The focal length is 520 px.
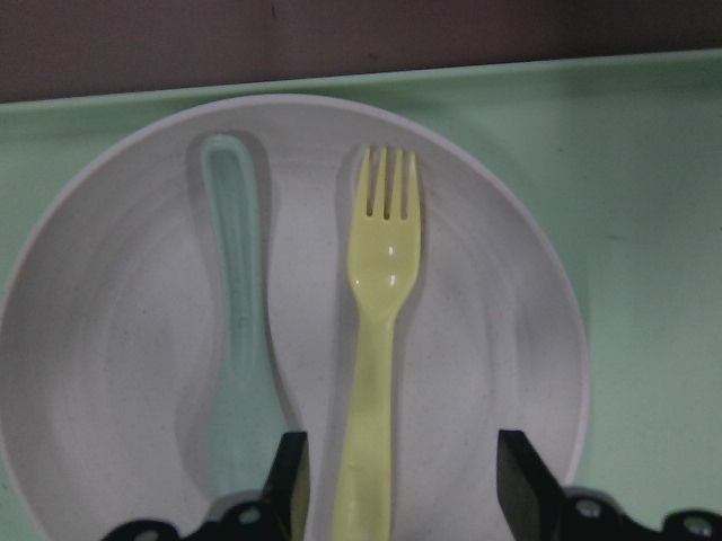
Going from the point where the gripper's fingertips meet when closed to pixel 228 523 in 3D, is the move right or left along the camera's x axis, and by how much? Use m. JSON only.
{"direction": "left", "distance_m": 0.040}

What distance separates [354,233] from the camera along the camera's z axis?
0.608ft

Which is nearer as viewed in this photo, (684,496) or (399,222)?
(399,222)

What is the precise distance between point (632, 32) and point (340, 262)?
13.4 cm

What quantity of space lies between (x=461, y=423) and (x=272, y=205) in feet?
0.359

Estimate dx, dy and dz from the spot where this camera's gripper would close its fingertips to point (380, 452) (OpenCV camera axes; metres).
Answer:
(-0.005, 0.010, 0.036)

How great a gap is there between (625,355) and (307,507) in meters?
0.132

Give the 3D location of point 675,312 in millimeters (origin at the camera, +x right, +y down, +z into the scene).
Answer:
(120, 15, 200)

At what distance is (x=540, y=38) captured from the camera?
0.187 metres

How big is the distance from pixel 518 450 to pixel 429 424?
6.5cm

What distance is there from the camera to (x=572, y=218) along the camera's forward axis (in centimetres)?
19.5

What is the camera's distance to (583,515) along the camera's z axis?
107mm

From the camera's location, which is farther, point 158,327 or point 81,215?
point 158,327

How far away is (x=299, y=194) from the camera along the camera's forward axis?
7.44 inches

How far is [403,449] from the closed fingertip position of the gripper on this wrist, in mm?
44

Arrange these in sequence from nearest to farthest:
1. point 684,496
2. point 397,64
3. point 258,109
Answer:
point 258,109
point 397,64
point 684,496

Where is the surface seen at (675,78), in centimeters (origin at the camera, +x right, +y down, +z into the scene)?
(11.3, -7.0, 18.8)

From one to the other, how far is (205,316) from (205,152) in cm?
6.0

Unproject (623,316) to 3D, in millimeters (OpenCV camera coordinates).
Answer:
(100, 17, 200)

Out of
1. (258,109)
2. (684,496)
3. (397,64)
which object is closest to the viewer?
(258,109)

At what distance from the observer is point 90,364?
0.632 feet

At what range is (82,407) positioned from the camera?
0.193m

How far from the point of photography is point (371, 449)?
0.197 metres

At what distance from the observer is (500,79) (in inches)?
7.33

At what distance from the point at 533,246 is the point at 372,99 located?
7.6 centimetres

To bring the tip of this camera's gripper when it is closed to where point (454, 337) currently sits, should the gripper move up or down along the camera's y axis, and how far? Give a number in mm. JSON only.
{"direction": "up", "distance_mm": 33}
